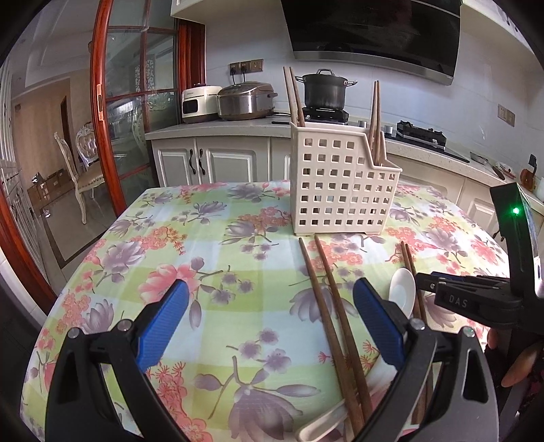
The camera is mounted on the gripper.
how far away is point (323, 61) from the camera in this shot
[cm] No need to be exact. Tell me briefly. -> Looking through the camera, point (323, 61) is about 92cm away.
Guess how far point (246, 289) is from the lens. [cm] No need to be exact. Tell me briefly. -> The distance between the lens and point (246, 289) is 21cm.
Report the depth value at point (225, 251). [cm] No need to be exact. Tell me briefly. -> From where the picture was taken, point (225, 251) is about 27cm away.
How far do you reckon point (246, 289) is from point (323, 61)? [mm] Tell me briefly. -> From point (246, 289) to point (323, 61) it is 1276mm.
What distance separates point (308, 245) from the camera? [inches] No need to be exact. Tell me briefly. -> The camera sees point (308, 245) at a depth of 11in.
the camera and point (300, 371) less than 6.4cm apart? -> no
